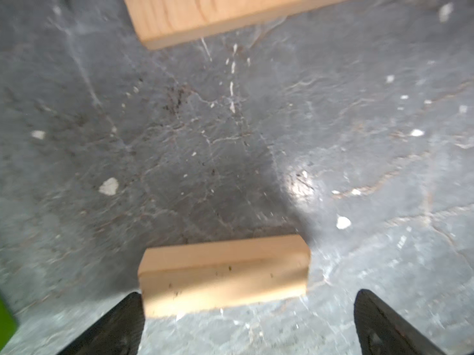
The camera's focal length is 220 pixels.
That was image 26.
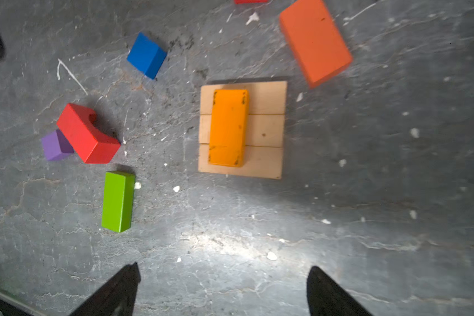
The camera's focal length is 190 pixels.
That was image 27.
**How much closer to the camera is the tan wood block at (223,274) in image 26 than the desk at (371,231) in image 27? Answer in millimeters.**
54

